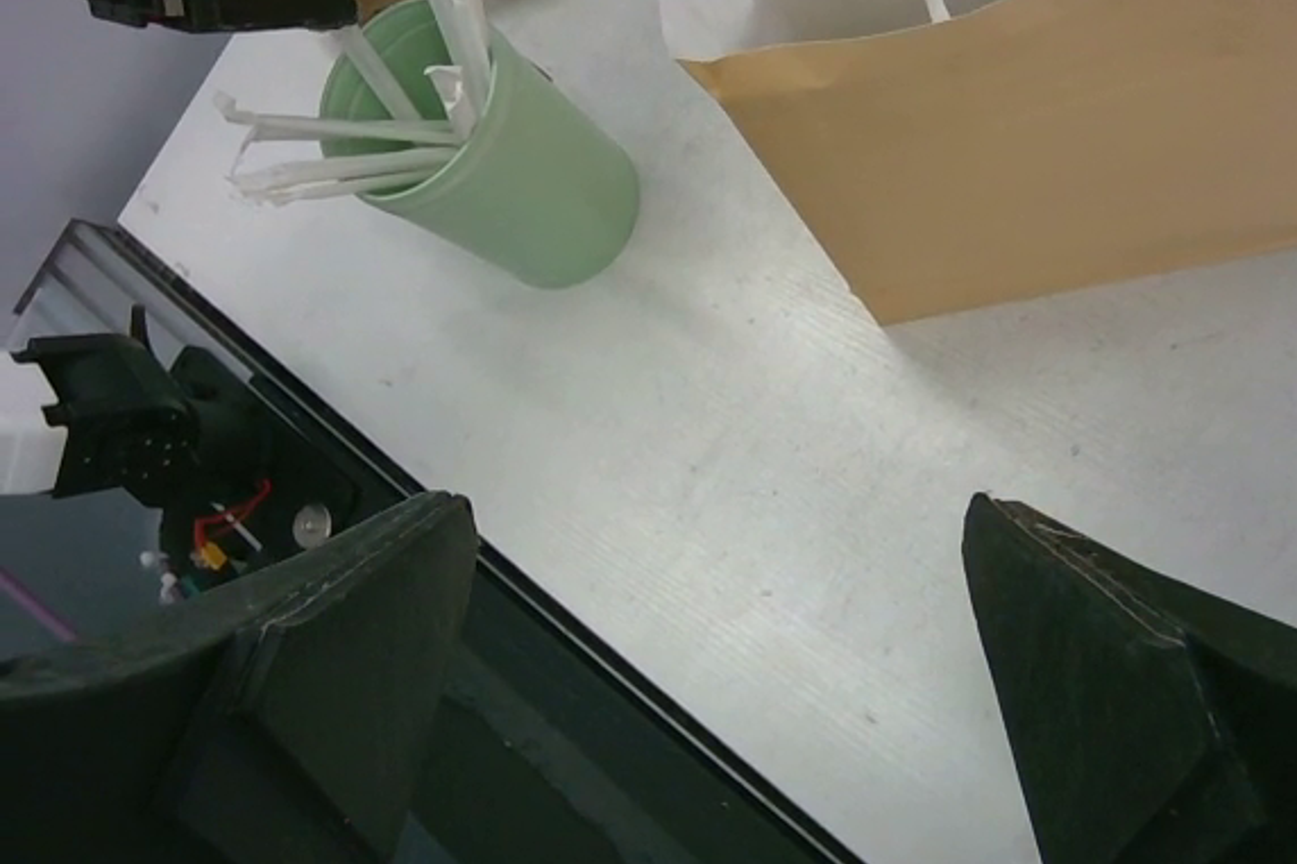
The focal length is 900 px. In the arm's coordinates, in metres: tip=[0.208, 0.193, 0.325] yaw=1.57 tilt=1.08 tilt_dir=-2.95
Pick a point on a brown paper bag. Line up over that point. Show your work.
Brown paper bag: at (1166, 107)
Where the gripper would land: (926, 492)
Offset right in the image ≈ 0.097 m
Offset up in the image ≈ 0.112 m
Image right, in the arm's axes = (cos(yaw), sin(yaw)) = (cos(1.57), sin(1.57)) = (0.001, 1.000)
Image up, in the arm's axes = (-sin(yaw), cos(yaw)) = (-1.000, 0.001)
Move = offset right × image right + offset up × image up = 0.097 × (0.001, 1.000) + 0.112 × (-1.000, 0.001) = (-0.112, 0.097) m
Target = tip + move = (0.208, 0.193) + (-0.112, 0.097) = (0.096, 0.290) m
Length of the move = √((-0.112)² + 0.097²) = 0.148 m
Lined up before the move (within 0.02 m)? 0.148 ≥ 0.02, so no
